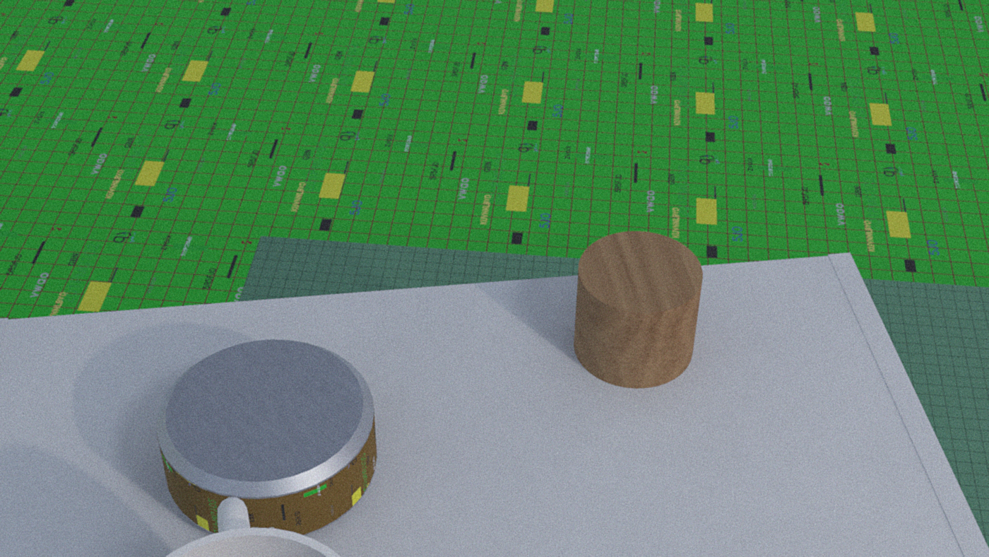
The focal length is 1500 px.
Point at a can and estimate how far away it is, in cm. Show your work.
Position in the image: (269, 436)
Edges: (157, 437), (375, 437)
Apparent span = 375 - 157 = 218 px
Physical span ≈ 8.4 cm
Distance from the camera = focal length × physical span / apparent span = 1500 × 8.4 / 218 = 57.8 cm
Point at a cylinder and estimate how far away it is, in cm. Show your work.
Position in the image: (636, 309)
Edges: (631, 387), (643, 232)
Apparent span = √((643 - 631)² + (387 - 232)²) = 155 px
Physical span ≈ 6.8 cm
Distance from the camera = focal length × physical span / apparent span = 1500 × 6.8 / 155 = 65.8 cm
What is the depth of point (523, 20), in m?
2.68
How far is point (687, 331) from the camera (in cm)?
63.8
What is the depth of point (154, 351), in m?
0.66
